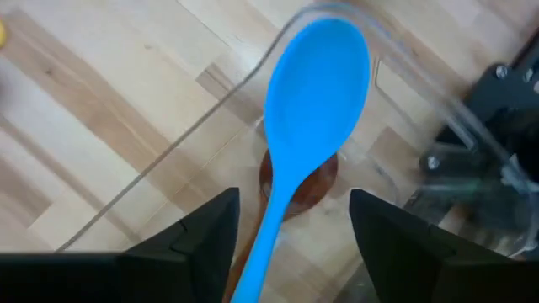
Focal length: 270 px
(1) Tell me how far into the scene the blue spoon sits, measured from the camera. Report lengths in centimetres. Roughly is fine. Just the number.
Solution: 16
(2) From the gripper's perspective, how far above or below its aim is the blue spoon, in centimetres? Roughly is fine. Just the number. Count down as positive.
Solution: -4
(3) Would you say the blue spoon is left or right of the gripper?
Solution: right
